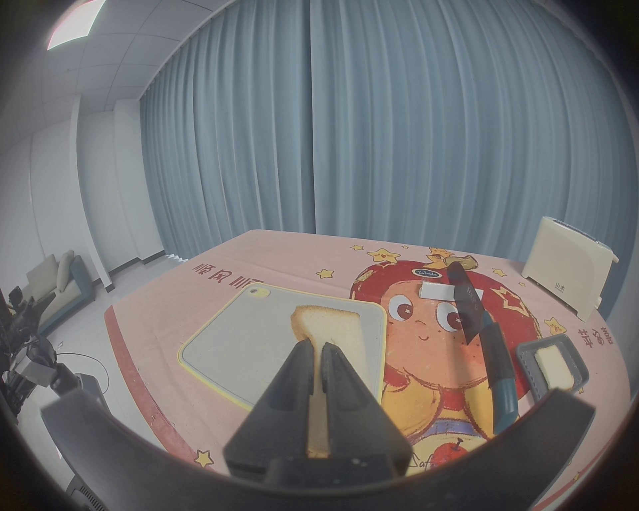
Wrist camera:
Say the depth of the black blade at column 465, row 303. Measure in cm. ~19.7cm
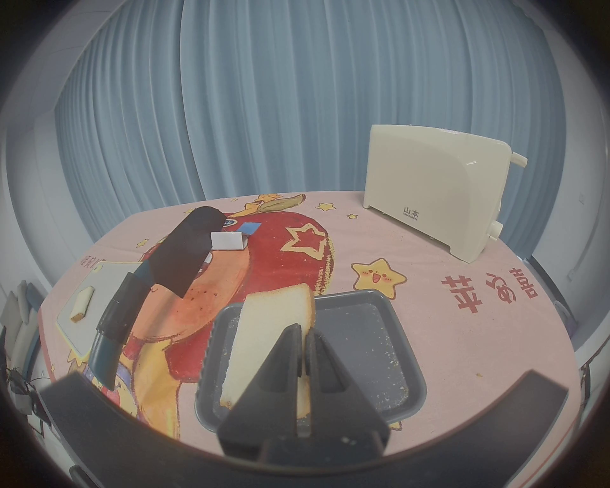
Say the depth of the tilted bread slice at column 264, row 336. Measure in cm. ~9.2cm
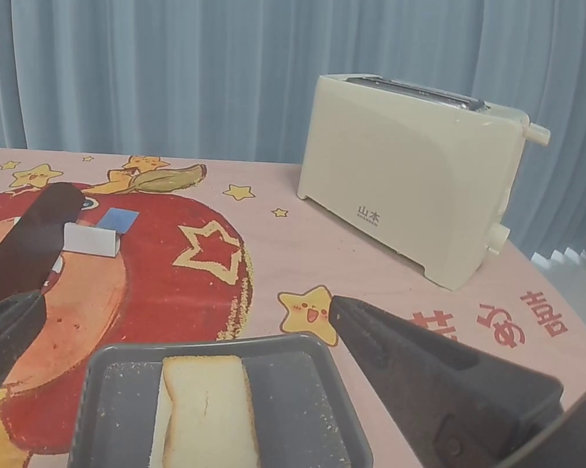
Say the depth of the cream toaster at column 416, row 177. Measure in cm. ~28.7cm
